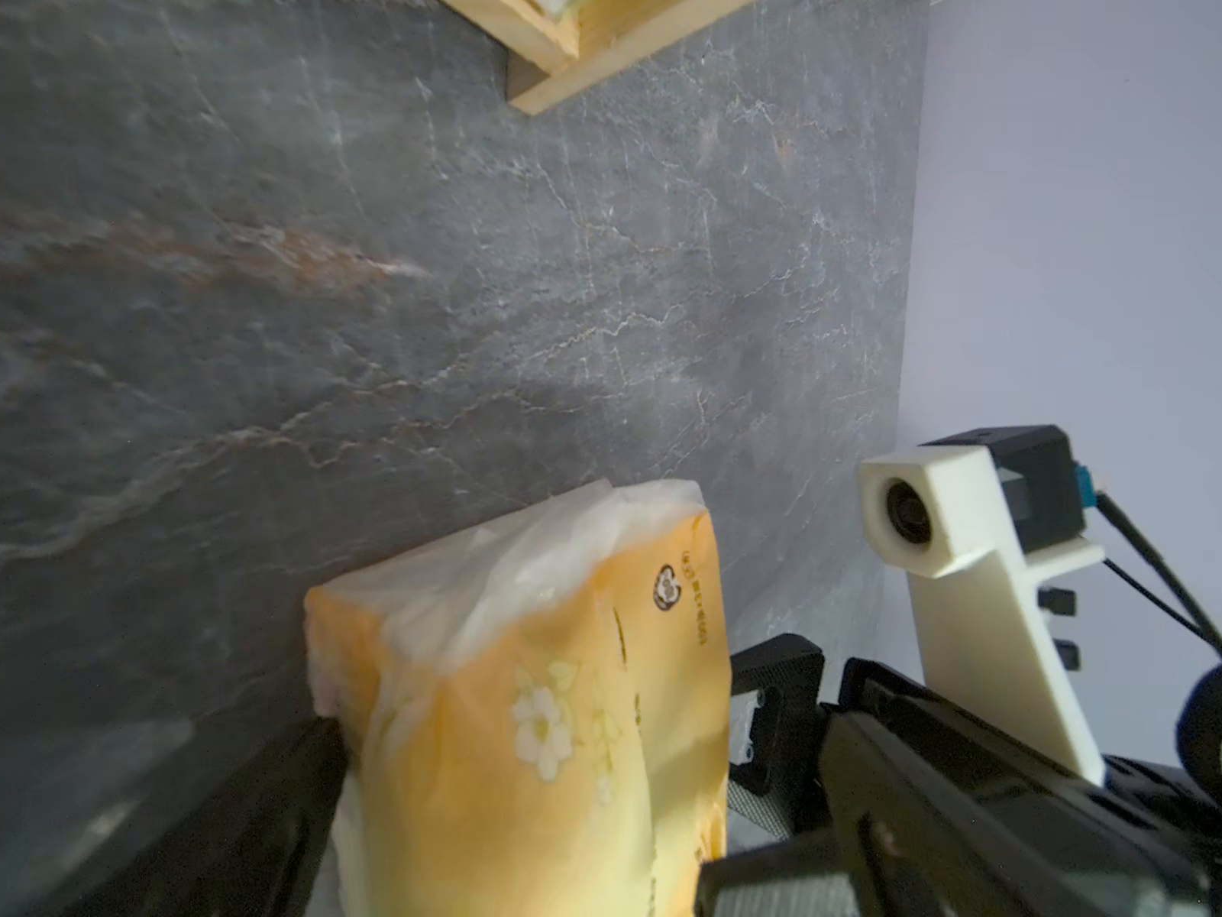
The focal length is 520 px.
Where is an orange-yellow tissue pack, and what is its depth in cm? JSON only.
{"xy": [509, 762], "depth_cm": 8.5}
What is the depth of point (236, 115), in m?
0.09
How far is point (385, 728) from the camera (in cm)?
8.6
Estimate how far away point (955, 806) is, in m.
0.07
